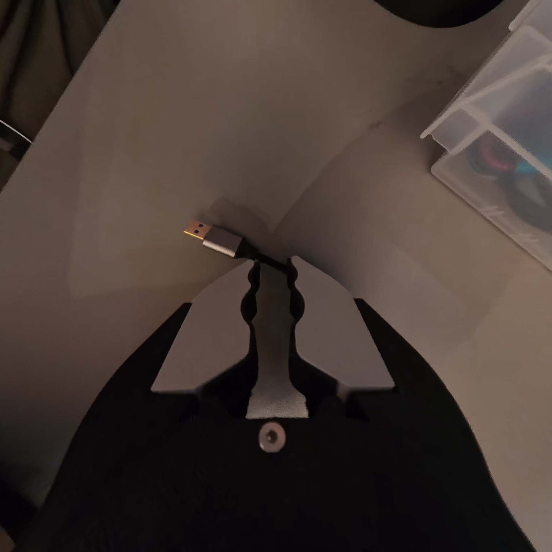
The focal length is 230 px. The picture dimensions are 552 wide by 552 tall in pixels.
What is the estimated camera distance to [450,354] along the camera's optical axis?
5.65 inches

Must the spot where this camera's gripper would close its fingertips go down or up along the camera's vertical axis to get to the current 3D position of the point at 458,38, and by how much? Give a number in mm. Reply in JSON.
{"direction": "up", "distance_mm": 129}

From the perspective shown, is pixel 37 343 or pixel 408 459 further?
pixel 37 343

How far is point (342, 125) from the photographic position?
0.141 meters

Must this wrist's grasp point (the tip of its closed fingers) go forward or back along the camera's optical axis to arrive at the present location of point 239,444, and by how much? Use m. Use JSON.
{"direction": "back", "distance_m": 0.096}

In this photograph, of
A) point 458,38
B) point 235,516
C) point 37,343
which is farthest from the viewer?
point 37,343

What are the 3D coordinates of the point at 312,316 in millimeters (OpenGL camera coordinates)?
(14, -15, -88)

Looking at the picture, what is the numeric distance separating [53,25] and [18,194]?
0.154 meters

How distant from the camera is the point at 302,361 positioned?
71mm

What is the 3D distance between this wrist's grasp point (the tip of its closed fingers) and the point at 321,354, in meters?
0.080

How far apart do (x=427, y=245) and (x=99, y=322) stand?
22.0 centimetres

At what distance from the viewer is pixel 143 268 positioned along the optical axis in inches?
6.13

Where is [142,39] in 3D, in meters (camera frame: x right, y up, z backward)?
(-0.085, 0.150, -0.147)

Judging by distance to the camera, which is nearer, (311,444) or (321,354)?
(311,444)

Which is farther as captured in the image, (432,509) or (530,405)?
(530,405)

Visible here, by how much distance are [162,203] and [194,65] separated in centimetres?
8.8

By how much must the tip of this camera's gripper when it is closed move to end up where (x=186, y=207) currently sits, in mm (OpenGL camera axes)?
(-57, 38, -6)

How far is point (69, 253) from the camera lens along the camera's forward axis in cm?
15.9

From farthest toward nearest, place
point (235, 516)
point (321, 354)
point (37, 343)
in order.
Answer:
point (37, 343) > point (321, 354) > point (235, 516)

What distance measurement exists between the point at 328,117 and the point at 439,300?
0.131 m

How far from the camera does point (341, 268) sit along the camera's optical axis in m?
0.146

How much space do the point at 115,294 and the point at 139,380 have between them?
0.118 m

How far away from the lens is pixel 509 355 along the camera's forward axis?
14.1 cm

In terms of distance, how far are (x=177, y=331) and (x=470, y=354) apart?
168 millimetres

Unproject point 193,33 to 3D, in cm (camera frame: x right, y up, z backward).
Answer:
(-5.1, 15.1, -14.5)

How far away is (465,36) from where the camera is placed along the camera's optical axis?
0.435ft

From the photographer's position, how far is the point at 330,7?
0.451 feet
